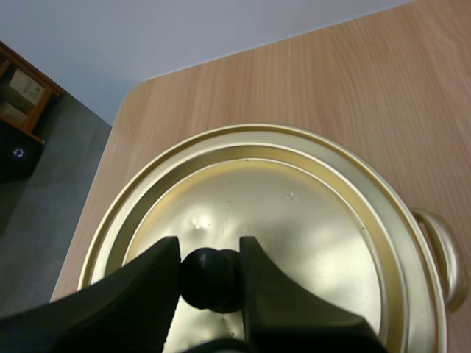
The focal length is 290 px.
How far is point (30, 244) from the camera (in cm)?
154.6
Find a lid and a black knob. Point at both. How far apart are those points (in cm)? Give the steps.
Lid: pixel (282, 185), depth ≈ 15.3 cm
Black knob: pixel (208, 277), depth ≈ 11.0 cm
Offset in the image plane ≈ 4.8 cm
Depth offset = 15.3 - 11.0 = 4.3 cm
Distance = sqrt(offset in the image plane^2 + depth offset^2) = sqrt(4.8^2 + 4.3^2) = 6.4 cm
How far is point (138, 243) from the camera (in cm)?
17.2
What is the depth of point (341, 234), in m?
0.14
